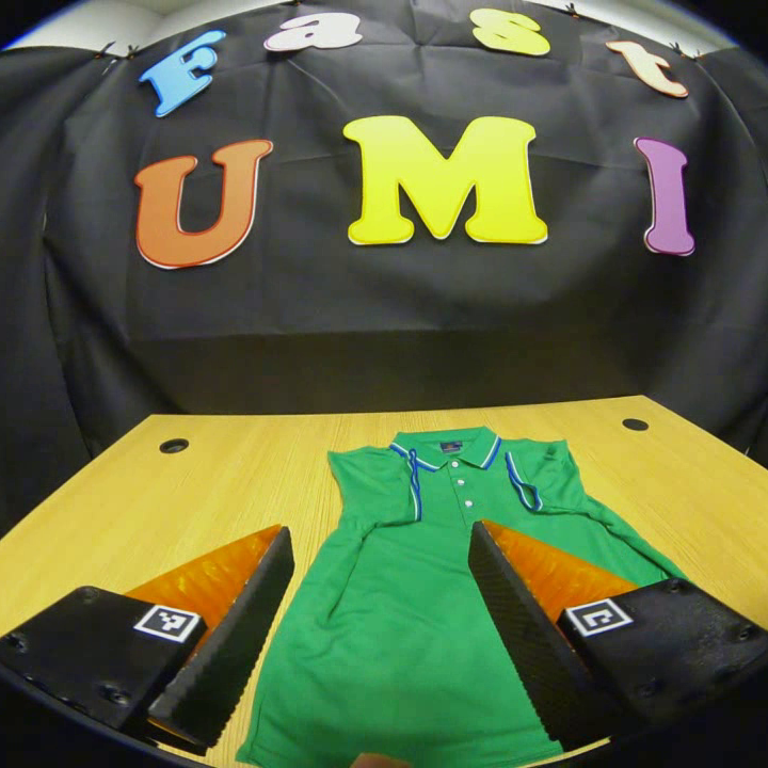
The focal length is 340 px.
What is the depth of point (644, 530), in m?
0.275
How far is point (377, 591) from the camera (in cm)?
26.8
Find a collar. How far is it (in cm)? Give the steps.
Location: (479, 441)
Endpoints: (394, 450), (499, 448)
Size in pixels = √((499 - 394)² + (450 - 448)²) = 105 px
Actual size ≈ 16.8 cm
Depth = focal length × actual size / size in pixels = 340 × 16.8 / 105 = 54.4 cm
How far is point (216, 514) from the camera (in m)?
0.392
